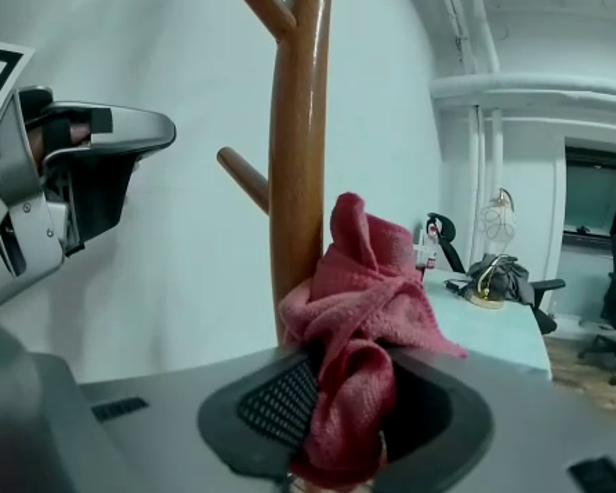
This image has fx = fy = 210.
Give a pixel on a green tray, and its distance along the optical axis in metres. green tray not found
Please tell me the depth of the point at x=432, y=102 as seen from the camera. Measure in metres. 1.232
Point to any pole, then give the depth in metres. x=300, y=123, 0.104m
